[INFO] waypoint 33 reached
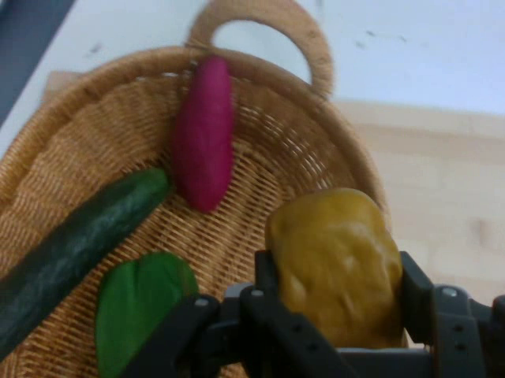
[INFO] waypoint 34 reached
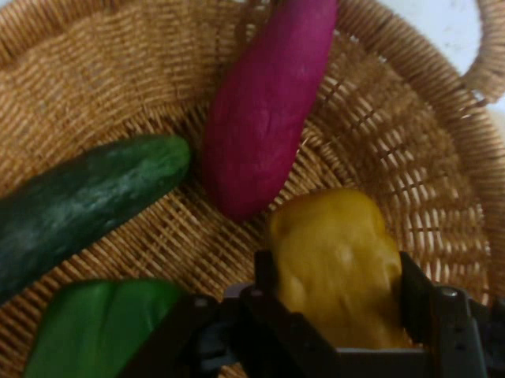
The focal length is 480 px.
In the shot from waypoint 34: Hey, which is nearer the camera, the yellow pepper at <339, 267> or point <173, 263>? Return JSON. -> {"value": "yellow pepper at <339, 267>"}
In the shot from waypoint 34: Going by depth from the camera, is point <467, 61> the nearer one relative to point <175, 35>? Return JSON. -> {"value": false}
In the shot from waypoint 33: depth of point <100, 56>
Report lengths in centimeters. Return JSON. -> {"value_cm": 41.1}
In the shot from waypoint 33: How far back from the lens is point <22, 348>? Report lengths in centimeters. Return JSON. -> {"value_cm": 34.3}
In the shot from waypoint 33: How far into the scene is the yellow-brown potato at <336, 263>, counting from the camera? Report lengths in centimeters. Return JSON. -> {"value_cm": 16.0}
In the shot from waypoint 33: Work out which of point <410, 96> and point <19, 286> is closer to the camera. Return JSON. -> {"value": "point <19, 286>"}
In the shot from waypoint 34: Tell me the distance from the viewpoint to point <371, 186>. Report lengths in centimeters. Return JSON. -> {"value_cm": 25.5}
